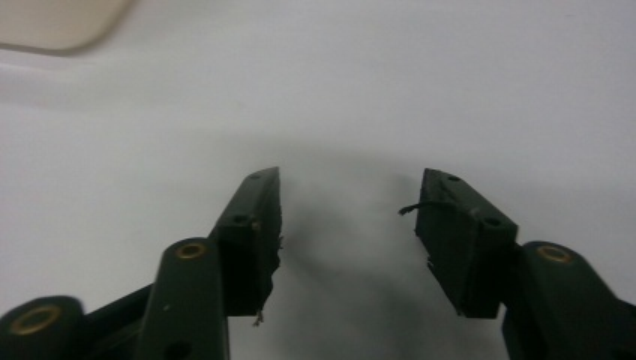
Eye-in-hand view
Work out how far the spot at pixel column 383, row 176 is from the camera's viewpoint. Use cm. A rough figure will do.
About 15cm.
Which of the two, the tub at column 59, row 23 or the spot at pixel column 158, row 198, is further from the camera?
The tub at column 59, row 23.
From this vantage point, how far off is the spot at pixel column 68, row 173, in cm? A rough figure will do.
About 15cm.
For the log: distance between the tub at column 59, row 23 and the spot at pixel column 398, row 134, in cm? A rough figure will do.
About 21cm.
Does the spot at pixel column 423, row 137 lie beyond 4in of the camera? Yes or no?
Yes.
